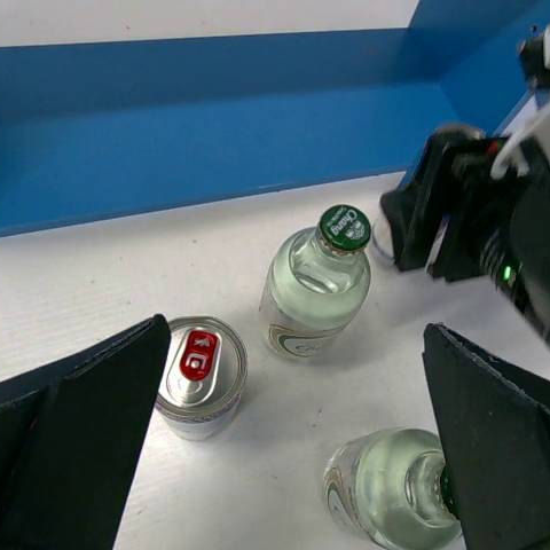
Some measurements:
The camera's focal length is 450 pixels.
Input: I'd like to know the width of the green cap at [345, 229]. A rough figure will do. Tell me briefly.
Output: The width of the green cap at [345, 229] is 26 millimetres.
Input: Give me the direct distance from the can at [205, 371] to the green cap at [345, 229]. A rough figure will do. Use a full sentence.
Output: From the can at [205, 371] to the green cap at [345, 229] it is 99 millimetres.
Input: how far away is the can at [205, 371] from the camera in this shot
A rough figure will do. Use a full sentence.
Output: The can at [205, 371] appears at a camera distance of 219 millimetres.
